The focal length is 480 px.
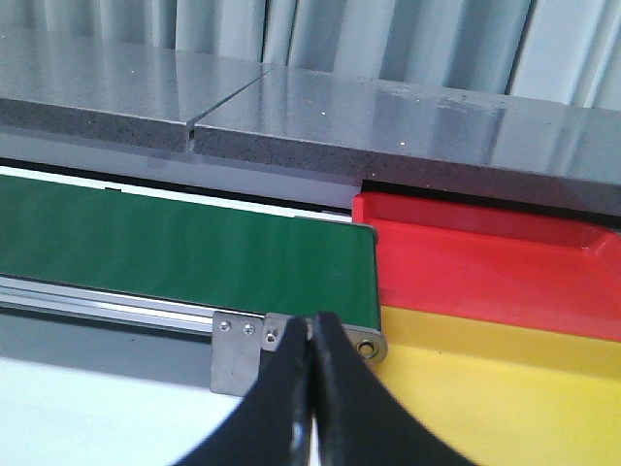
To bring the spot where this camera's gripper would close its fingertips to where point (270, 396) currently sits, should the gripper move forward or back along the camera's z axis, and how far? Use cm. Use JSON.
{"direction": "back", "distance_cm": 3.9}

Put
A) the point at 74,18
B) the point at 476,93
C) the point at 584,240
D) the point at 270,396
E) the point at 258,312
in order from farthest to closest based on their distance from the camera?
the point at 74,18, the point at 476,93, the point at 584,240, the point at 258,312, the point at 270,396

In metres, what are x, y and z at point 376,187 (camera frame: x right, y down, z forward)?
(0.089, -0.043, 0.607)

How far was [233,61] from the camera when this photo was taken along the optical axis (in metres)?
1.092

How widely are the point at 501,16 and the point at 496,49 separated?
0.069m

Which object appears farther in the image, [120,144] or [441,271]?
[120,144]

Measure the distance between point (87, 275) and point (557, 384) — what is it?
360 millimetres

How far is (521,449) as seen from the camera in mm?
317

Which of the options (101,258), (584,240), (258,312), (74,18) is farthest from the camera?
(74,18)

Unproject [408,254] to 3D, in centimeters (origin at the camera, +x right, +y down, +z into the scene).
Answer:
(11.6, 3.8, 54.5)

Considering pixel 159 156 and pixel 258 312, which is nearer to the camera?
pixel 258 312

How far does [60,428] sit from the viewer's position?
0.971 feet

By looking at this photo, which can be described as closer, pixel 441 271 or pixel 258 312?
pixel 258 312

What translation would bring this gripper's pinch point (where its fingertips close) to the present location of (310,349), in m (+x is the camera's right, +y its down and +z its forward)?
(-0.002, -0.007, -0.022)

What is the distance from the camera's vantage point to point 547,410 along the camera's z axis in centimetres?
35.2

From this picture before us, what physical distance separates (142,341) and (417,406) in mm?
212

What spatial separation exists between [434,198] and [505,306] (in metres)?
0.178

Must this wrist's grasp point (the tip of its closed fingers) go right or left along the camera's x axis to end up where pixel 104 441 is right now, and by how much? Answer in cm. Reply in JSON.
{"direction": "left", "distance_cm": 12.5}

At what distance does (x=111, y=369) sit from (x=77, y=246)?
0.306ft

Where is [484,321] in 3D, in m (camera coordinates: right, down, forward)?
(0.145, 0.082, 0.392)

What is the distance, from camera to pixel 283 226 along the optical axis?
424 mm

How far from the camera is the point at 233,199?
63.7cm

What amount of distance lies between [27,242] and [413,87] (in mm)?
881

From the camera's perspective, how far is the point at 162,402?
12.68 inches

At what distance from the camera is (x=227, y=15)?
1169mm

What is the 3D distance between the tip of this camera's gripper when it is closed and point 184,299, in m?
0.212

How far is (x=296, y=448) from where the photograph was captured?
2.53 inches
